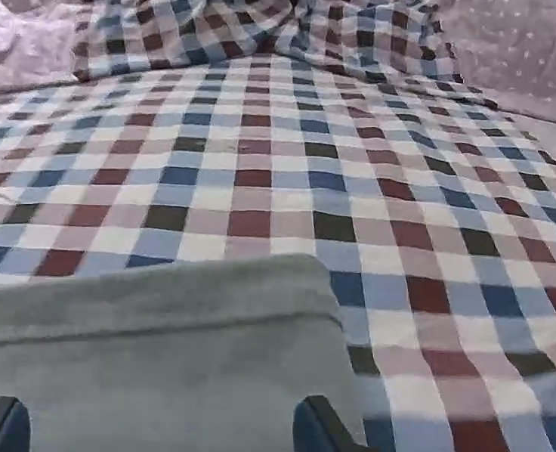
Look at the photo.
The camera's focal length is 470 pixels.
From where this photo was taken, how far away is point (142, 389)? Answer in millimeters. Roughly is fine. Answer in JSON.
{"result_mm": 146}

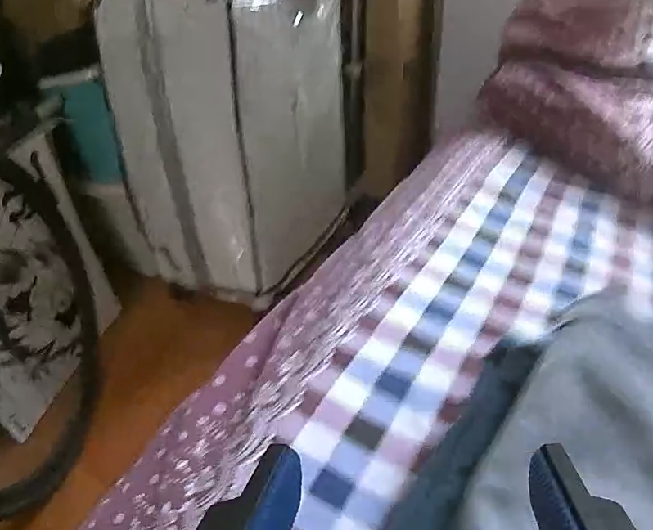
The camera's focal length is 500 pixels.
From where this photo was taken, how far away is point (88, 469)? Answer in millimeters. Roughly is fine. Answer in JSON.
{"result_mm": 831}

